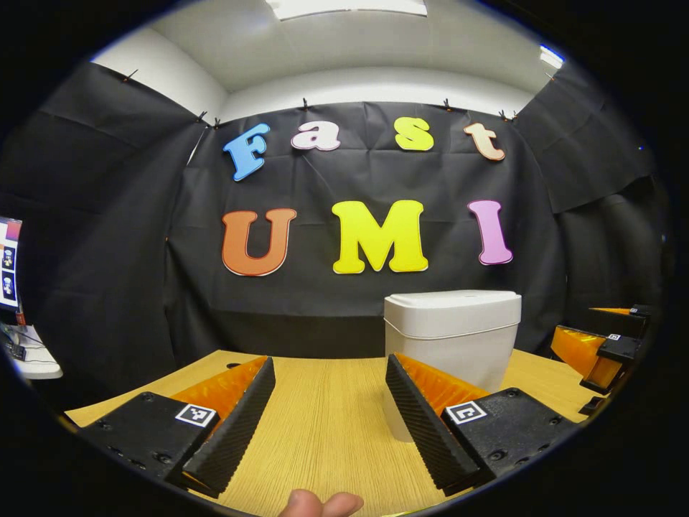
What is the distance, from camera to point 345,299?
0.81 meters

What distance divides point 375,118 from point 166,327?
4.615 ft

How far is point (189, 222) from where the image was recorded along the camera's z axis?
0.79 meters

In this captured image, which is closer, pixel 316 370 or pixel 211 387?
pixel 211 387

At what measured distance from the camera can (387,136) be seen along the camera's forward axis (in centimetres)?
89.7

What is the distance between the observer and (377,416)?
0.35 m

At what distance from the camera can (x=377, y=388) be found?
47.1 centimetres

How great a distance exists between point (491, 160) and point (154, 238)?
1525 mm

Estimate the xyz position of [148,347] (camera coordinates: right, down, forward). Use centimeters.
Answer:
(-73.3, 37.9, 55.8)

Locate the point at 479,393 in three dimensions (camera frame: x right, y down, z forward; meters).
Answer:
(0.069, 0.075, 0.081)

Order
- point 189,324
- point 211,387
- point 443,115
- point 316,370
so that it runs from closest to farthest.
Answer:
point 211,387 → point 316,370 → point 189,324 → point 443,115

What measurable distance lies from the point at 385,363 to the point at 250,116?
4.776ft

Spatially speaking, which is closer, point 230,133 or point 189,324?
point 189,324

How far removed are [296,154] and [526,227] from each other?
105.8 centimetres

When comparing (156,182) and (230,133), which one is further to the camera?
(230,133)

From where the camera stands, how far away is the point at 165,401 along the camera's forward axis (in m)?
0.06

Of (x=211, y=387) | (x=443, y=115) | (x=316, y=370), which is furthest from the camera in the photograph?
(x=443, y=115)

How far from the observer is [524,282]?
2.342 ft

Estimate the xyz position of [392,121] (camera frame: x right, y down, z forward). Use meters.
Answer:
(0.243, -0.748, 0.907)

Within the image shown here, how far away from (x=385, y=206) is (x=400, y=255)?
0.725 ft

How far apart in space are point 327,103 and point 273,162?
51.9cm

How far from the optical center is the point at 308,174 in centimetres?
87.9

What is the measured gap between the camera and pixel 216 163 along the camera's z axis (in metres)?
0.89
